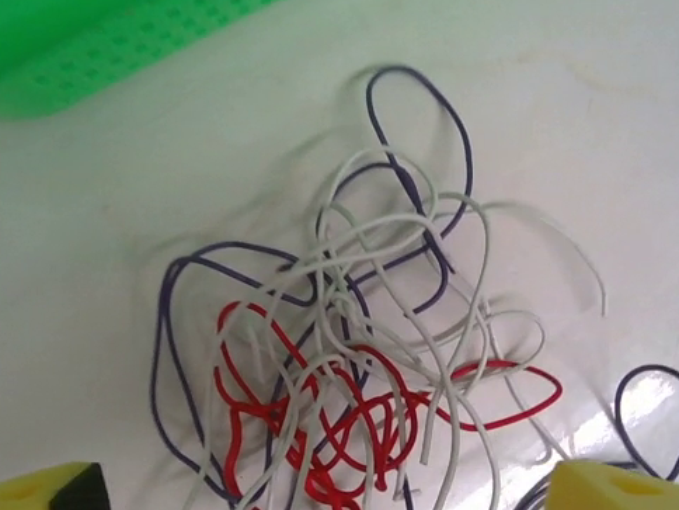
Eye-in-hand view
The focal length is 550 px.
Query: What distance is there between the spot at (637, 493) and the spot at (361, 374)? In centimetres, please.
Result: 10.1 cm
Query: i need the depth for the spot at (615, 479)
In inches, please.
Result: 3.2 in
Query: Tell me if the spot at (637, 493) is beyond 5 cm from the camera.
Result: Yep
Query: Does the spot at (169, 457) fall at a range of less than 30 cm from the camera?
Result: Yep
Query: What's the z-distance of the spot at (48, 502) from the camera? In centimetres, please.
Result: 7.4 cm
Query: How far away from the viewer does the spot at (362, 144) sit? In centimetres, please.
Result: 18.6 cm
